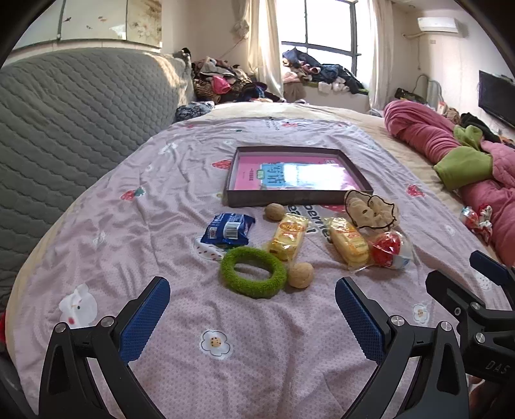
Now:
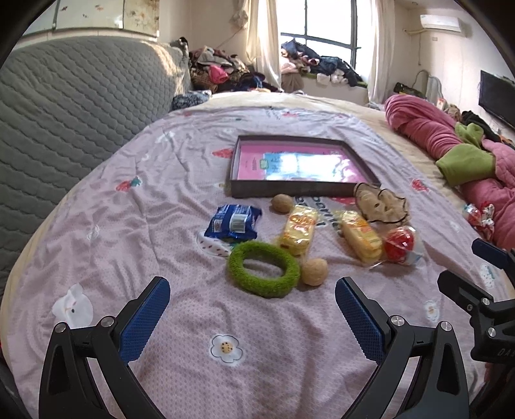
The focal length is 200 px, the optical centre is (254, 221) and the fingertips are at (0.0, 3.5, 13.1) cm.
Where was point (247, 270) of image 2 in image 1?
[238, 273]
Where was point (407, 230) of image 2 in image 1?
[394, 234]
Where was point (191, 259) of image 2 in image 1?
[188, 263]
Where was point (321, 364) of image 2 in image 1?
[300, 360]
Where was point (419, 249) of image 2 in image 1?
[406, 253]
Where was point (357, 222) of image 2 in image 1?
[345, 228]
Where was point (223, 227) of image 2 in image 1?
[218, 233]
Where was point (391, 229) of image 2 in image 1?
[379, 234]
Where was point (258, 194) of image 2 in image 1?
[253, 203]
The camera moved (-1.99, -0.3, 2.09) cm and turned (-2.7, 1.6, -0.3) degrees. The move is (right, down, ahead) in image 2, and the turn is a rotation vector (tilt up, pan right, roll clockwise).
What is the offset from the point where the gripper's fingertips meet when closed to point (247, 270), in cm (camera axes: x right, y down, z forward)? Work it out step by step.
Same point in image 1: (238, 273)
Lens distortion: small
With the camera's turn undone = (238, 273) rotated by (2.7, -1.6, 0.3) degrees = (232, 263)
Disparity in x = 232 − 247 = -15 px
Pixels from centre = 232 − 254 = -22 px
Depth = (focal length × move right − pixels from centre × move ahead) ÷ disparity = (200 × (-1.99) − (-22) × 2.09) ÷ (-15) = (-398 − (-45.98)) ÷ (-15) = -352.02 ÷ (-15) = 23.5 cm
Right of the camera ≈ -0.8 cm
Down from the camera ≈ 6.0 cm
Offset = (right, down, depth) − fingertips = (-0.8, 6.0, 23.5) − (0.0, 3.5, 13.1) = (-0.8, 2.5, 10.4) cm
Between the fingers? no
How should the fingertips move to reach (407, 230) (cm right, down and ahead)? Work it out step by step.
Same point in image 1: (394, 234)
Lens distortion: too large to triangulate
Estimated depth ≈ 20.4 cm
Right of the camera ≈ 20.1 cm
Down from the camera ≈ 1.2 cm
Offset = (right, down, depth) − fingertips = (20.1, 1.2, 20.4) − (0.0, 3.5, 13.1) = (20.1, -2.3, 7.3) cm
Between the fingers? no
